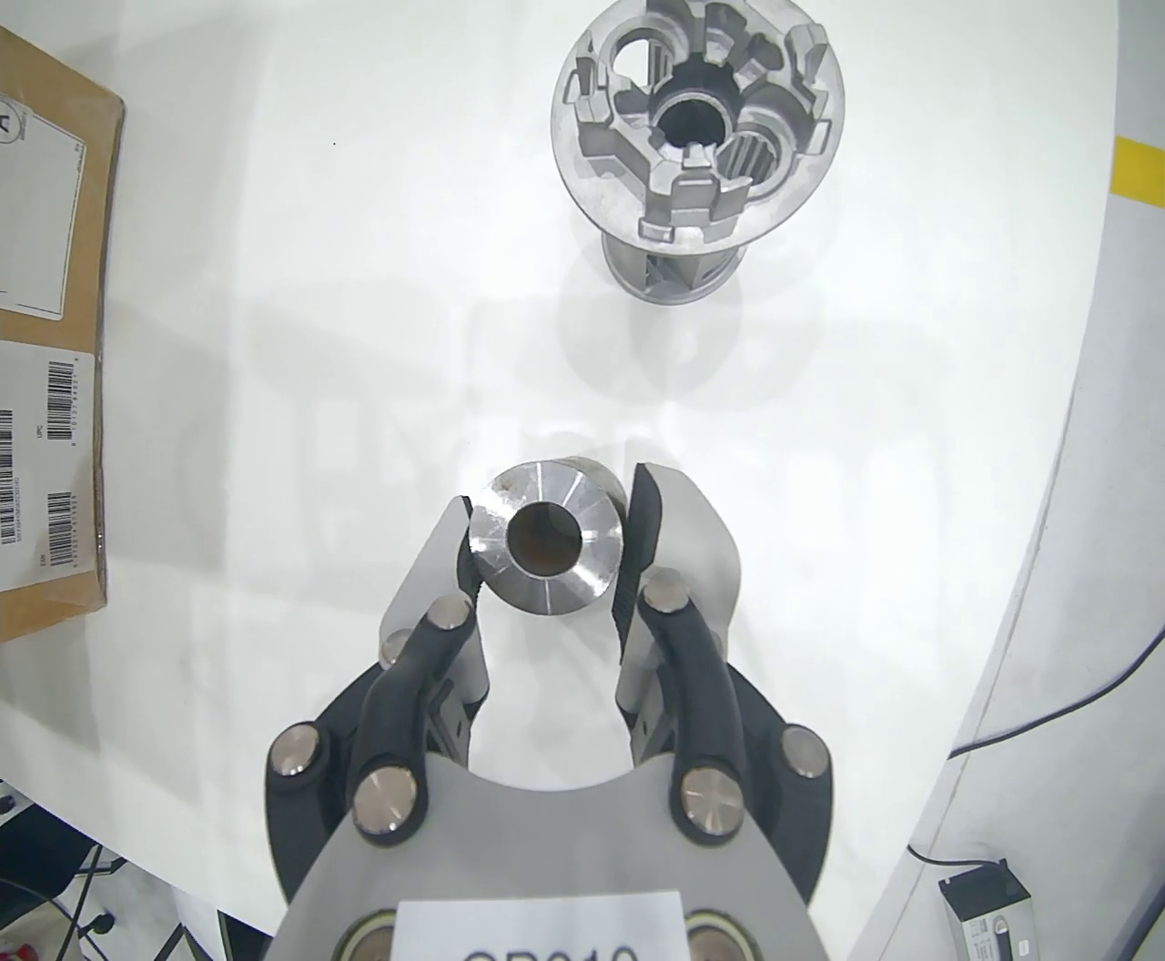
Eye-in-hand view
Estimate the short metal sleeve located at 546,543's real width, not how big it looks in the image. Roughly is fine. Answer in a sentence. From the image, the width of the short metal sleeve located at 546,543 is estimated at 4 centimeters.
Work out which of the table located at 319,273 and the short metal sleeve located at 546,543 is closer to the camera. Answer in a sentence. Checking the table located at 319,273 against the short metal sleeve located at 546,543, the one with less depth is the short metal sleeve.
